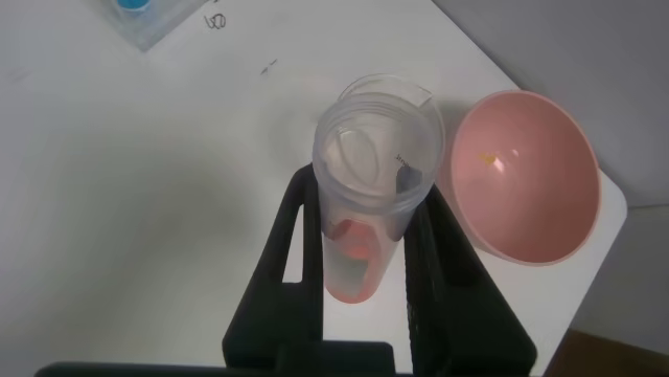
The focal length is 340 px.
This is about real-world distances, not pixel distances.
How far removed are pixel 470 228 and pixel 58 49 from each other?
1.189ft

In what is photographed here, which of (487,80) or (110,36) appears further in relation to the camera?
(487,80)

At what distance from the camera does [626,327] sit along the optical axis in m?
0.647

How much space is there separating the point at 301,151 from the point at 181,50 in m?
0.139

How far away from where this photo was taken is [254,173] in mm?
300

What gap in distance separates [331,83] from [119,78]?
18.5cm

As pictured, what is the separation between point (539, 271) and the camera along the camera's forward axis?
0.355 m

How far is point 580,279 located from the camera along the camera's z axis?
0.366 meters

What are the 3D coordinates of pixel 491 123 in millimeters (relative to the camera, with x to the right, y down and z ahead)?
(152, -66, 321)

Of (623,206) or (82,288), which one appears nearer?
(82,288)

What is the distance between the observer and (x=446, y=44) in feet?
1.212

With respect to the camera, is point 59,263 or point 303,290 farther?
point 59,263

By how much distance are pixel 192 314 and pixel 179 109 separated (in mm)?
172

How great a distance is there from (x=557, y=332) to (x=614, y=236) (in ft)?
0.448

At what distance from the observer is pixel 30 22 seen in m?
0.275

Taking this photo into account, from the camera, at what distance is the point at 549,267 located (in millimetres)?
358

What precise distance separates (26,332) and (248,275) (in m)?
0.160

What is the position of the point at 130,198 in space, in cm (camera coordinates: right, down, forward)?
(-16.4, 0.5, 27.3)

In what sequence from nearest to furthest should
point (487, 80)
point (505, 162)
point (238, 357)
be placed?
point (238, 357), point (505, 162), point (487, 80)

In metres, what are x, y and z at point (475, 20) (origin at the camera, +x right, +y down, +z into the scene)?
(0.152, -0.182, 0.358)

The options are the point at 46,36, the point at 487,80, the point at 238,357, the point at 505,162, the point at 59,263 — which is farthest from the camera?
the point at 487,80

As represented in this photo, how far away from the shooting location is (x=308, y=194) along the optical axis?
0.110m

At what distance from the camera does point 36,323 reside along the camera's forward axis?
0.810 ft
